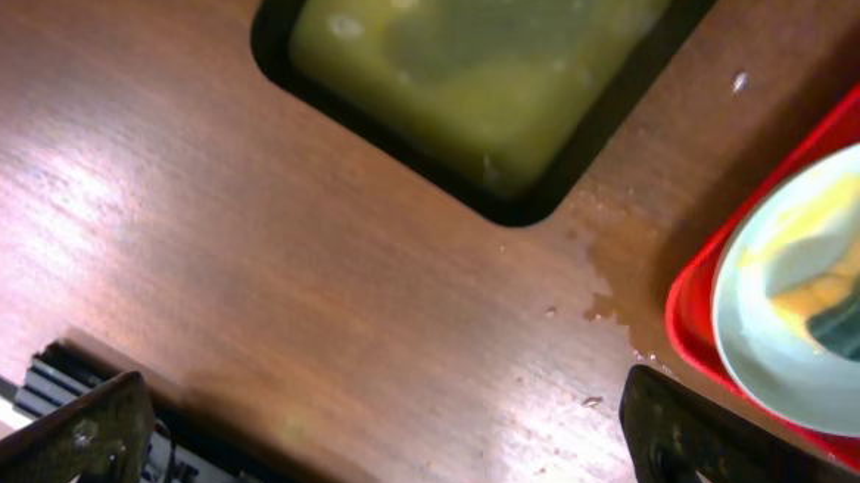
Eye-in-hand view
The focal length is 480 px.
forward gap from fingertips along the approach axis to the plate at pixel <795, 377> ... 15.9 centimeters
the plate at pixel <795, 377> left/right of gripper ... right
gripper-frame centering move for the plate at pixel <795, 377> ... right: 26.0 centimeters; down: 14.8 centimeters
